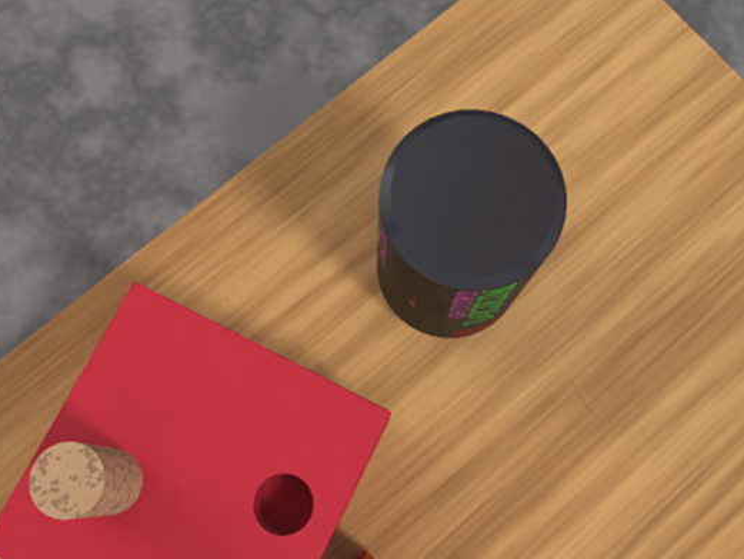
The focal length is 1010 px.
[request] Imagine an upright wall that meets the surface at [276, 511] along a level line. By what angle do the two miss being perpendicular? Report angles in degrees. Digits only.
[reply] 0
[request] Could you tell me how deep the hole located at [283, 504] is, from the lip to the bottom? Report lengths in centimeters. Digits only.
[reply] 2.4
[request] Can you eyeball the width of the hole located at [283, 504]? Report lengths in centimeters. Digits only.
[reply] 2.3
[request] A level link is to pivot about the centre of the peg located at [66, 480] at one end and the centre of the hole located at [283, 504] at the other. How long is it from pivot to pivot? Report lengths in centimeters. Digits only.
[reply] 6.6
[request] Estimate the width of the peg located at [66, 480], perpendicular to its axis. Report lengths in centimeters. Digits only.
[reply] 2.4
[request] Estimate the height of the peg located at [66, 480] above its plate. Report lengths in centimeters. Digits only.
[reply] 5.7
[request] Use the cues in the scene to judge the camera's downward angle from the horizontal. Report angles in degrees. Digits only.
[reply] 78
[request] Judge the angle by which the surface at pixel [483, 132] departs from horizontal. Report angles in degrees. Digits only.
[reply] 0
